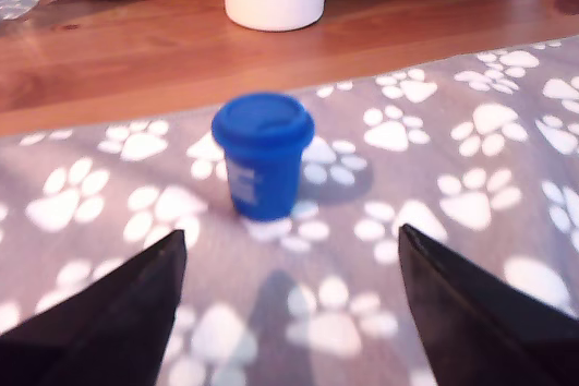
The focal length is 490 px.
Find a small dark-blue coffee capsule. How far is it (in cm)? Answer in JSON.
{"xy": [262, 153], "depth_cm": 15.6}
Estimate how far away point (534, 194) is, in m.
0.182
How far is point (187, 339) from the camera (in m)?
0.148
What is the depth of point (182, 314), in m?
0.155
